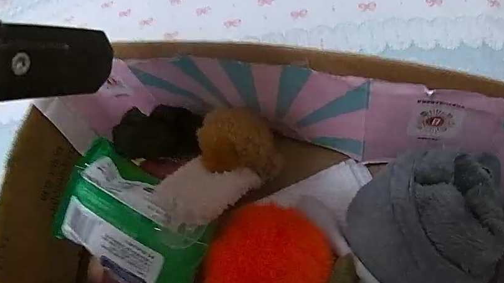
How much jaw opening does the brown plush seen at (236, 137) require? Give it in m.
Roughly 0.046 metres.

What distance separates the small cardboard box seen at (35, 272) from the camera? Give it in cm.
Roughly 21.7 centimetres.

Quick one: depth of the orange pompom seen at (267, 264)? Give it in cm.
Roughly 17.0 centimetres.

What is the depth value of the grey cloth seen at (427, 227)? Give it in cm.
Roughly 15.9 centimetres.

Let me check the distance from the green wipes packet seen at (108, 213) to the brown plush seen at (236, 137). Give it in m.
Roughly 0.081 metres.

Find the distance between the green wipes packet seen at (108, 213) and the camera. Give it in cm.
Roughly 18.9 centimetres.

